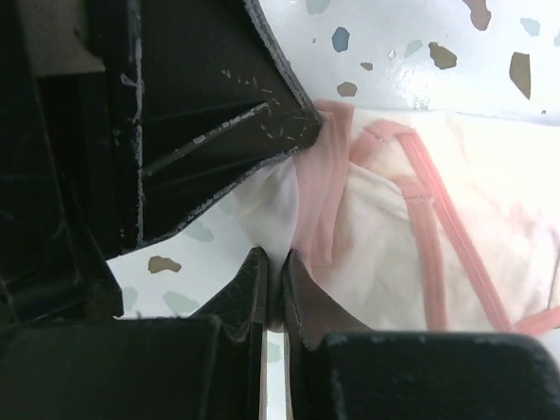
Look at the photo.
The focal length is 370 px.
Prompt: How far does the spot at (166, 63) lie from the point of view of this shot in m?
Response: 0.075 meters

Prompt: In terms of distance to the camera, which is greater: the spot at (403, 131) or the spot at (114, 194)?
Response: The spot at (403, 131)

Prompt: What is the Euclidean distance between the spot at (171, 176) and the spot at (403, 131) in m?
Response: 0.102 meters

